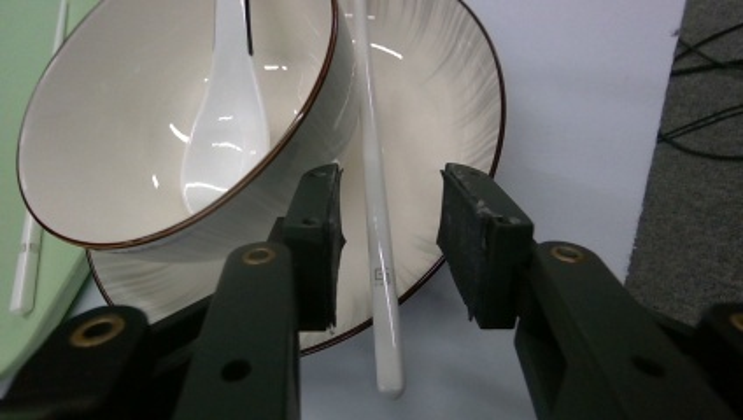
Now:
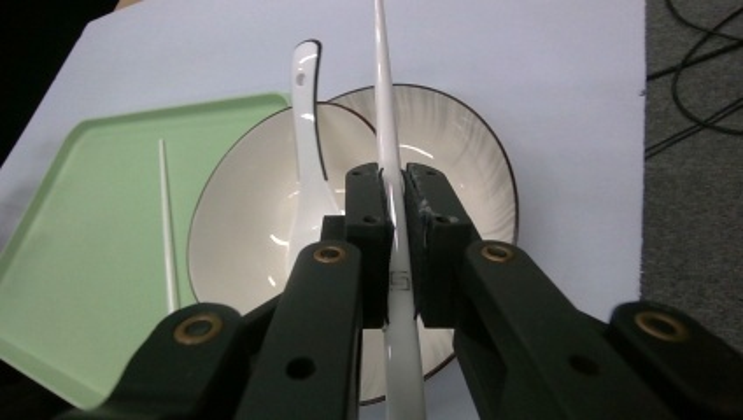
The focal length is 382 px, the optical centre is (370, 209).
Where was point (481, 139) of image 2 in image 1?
[471, 44]
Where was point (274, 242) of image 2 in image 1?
[171, 133]
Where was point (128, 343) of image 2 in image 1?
out of view
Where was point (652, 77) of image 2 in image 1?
hidden
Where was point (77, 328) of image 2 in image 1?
out of view
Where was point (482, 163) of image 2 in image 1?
[466, 78]
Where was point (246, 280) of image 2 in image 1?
[114, 174]
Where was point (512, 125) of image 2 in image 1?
[509, 46]
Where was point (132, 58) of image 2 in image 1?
out of view
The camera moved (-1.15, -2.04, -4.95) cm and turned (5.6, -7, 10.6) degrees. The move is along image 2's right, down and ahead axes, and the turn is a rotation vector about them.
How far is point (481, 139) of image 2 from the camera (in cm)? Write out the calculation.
Same point in image 1: (471, 44)
Lens distortion: small
With the camera's turn undone = (471, 44) rotated by (-5.6, 7, -10.6) degrees = (488, 62)
Disparity in y = 62 − 139 = -77 px
Pixels from centre = 62 − 209 = -147 px
Depth = (focal length × move down − pixels from centre × move ahead) ÷ disparity = (382 × (-2.04) − (-147) × (-4.95)) ÷ (-77) = (-779.28 − 727.65) ÷ (-77) = -1506.93 ÷ (-77) = 19.6 cm
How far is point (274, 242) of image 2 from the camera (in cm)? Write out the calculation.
Same point in image 1: (171, 133)
Lens distortion: small
With the camera's turn undone = (171, 133) rotated by (-5.6, 7, -10.6) degrees = (222, 205)
Disparity in x = 222 − 274 = -52 px
Pixels from centre = 222 − 370 = -148 px
Depth = (focal length × move right − pixels from centre × move ahead) ÷ disparity = (382 × (-1.15) − (-148) × (-4.95)) ÷ (-52) = (-439.3 − 732.6) ÷ (-52) = -1171.9 ÷ (-52) = 22.5 cm
